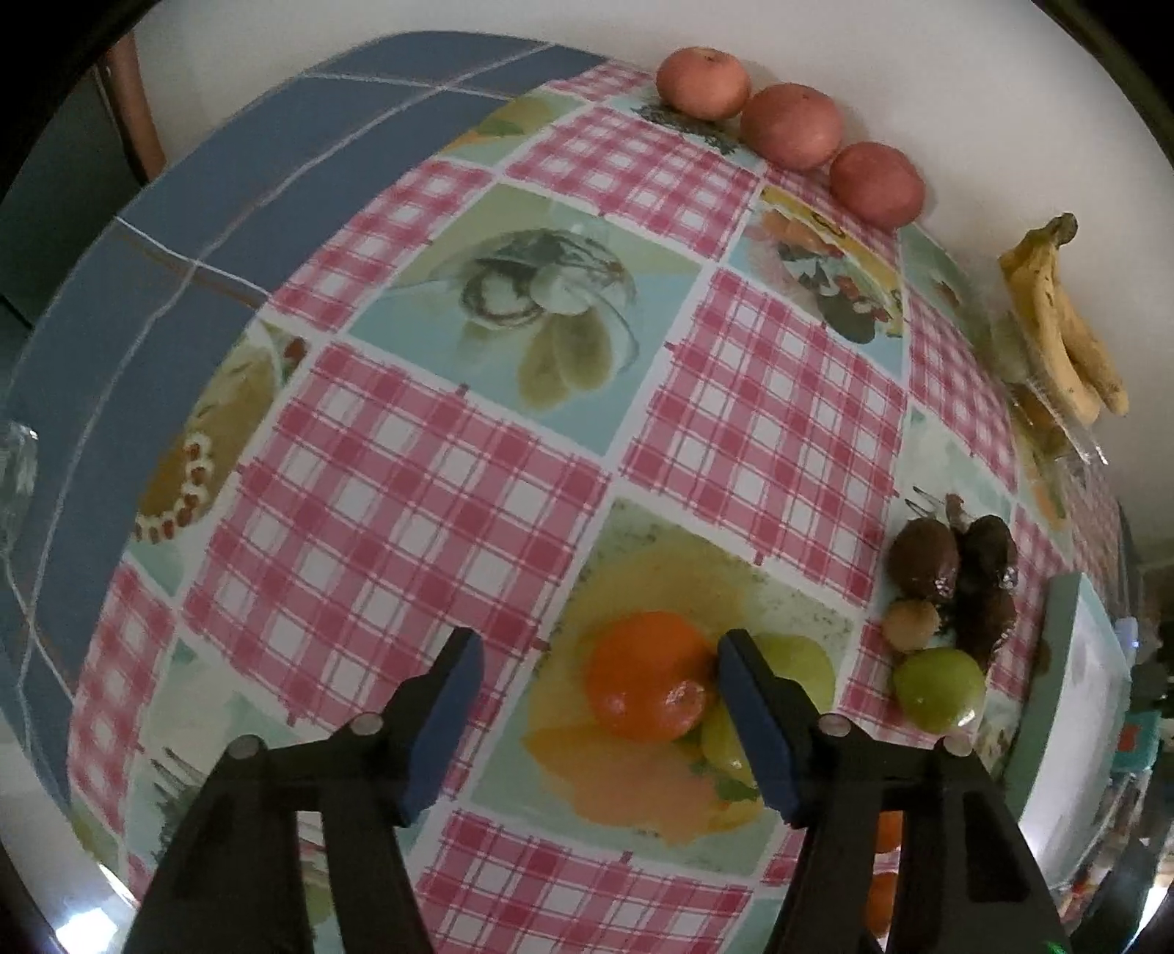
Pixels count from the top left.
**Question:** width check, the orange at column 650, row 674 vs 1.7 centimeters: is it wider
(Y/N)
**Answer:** Y

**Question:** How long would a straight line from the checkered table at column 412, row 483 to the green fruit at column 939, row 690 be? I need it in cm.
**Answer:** 22

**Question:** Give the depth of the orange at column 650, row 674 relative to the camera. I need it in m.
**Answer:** 0.11

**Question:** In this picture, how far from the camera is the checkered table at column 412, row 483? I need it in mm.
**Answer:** 140

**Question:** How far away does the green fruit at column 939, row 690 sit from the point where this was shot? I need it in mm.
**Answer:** 132

